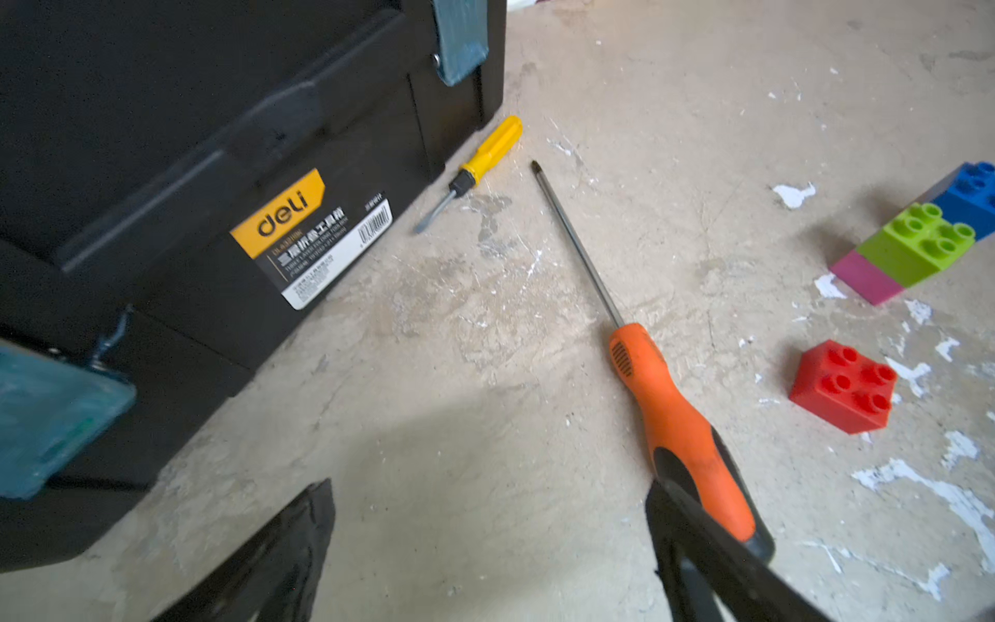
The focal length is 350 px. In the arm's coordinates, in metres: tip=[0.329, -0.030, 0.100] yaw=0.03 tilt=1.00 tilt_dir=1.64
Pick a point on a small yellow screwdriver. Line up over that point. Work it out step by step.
Small yellow screwdriver: pixel (487, 156)
Where the gripper would land: (504, 511)
Offset right in the picture ≈ -0.009 m
Offset up in the picture ≈ 0.220 m
Picture right, in the arm's axes = (cos(yaw), sin(yaw)) = (cos(0.03), sin(0.03)) = (1.000, 0.030)
Picture up, in the arm's axes = (-sin(yaw), cos(yaw)) = (-0.030, 1.000)
Move = offset right · picture right + offset up · picture up = -0.009 · (1.000, 0.030) + 0.220 · (-0.030, 1.000) = (-0.016, 0.220) m
Goal = tip + move = (0.329, -0.030) + (-0.016, 0.220) = (0.313, 0.190) m
Distance to move = √((-0.016)² + 0.220²) = 0.221 m
Lined up before the move (within 0.02 m)? 0.221 ≥ 0.02, so no
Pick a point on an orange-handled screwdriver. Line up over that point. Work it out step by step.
Orange-handled screwdriver: pixel (678, 430)
Where the gripper would land: (504, 511)
Offset right in the picture ≈ 0.080 m
Offset up in the picture ≈ 0.030 m
Picture right, in the arm's axes = (cos(yaw), sin(yaw)) = (cos(0.03), sin(0.03)) = (1.000, 0.030)
Picture up, in the arm's axes = (-sin(yaw), cos(yaw)) = (-0.030, 1.000)
Move = offset right · picture right + offset up · picture up = 0.080 · (1.000, 0.030) + 0.030 · (-0.030, 1.000) = (0.079, 0.032) m
Goal = tip + move = (0.329, -0.030) + (0.079, 0.032) = (0.408, 0.002) m
Distance to move = √(0.079² + 0.032²) = 0.085 m
Lined up before the move (within 0.02 m)? 0.085 ≥ 0.02, so no
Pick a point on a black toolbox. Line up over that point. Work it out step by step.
Black toolbox: pixel (215, 161)
Where the gripper would land: (504, 511)
Offset right in the picture ≈ -0.103 m
Offset up in the picture ≈ 0.104 m
Picture right, in the arm's axes = (cos(yaw), sin(yaw)) = (cos(0.03), sin(0.03)) = (1.000, 0.030)
Picture up, in the arm's axes = (-sin(yaw), cos(yaw)) = (-0.030, 1.000)
Move = offset right · picture right + offset up · picture up = -0.103 · (1.000, 0.030) + 0.104 · (-0.030, 1.000) = (-0.106, 0.101) m
Goal = tip + move = (0.329, -0.030) + (-0.106, 0.101) = (0.223, 0.071) m
Distance to move = √((-0.106)² + 0.101²) = 0.146 m
Lined up before the move (within 0.02 m)? 0.146 ≥ 0.02, so no
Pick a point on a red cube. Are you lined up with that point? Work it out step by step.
Red cube: pixel (842, 385)
Where the gripper would land: (504, 511)
Offset right in the picture ≈ 0.171 m
Offset up in the picture ≈ 0.051 m
Picture right, in the arm's axes = (cos(yaw), sin(yaw)) = (cos(0.03), sin(0.03)) = (1.000, 0.030)
Picture up, in the arm's axes = (-sin(yaw), cos(yaw)) = (-0.030, 1.000)
Move = offset right · picture right + offset up · picture up = 0.171 · (1.000, 0.030) + 0.051 · (-0.030, 1.000) = (0.169, 0.056) m
Goal = tip + move = (0.329, -0.030) + (0.169, 0.056) = (0.498, 0.026) m
Distance to move = √(0.169² + 0.056²) = 0.178 m
Lined up (within 0.02 m)? 0.178 ≥ 0.02, so no
